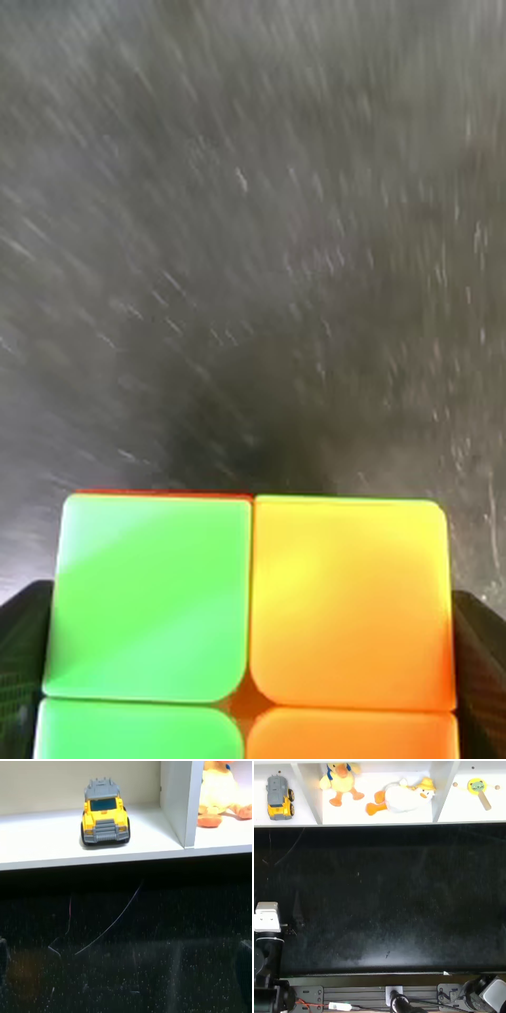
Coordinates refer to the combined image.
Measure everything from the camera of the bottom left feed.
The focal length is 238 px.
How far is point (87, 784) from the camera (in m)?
0.436
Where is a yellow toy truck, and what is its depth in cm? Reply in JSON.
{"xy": [105, 815], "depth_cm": 26.8}
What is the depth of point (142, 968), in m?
0.265
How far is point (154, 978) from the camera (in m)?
0.253
